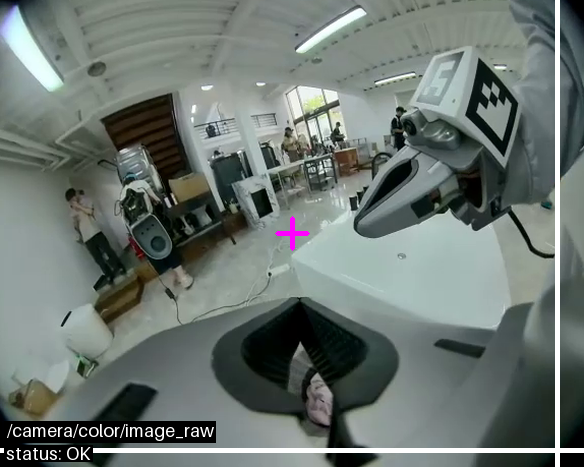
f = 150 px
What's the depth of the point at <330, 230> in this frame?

About 74 cm.

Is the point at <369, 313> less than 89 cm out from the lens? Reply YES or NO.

YES.

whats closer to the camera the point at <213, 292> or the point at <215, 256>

The point at <213, 292>.

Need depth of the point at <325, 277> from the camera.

About 51 cm.

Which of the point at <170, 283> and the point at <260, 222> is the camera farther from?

The point at <260, 222>.

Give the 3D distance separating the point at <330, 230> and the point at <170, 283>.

About 221 cm.

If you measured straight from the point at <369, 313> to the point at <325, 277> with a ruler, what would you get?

About 18 cm.

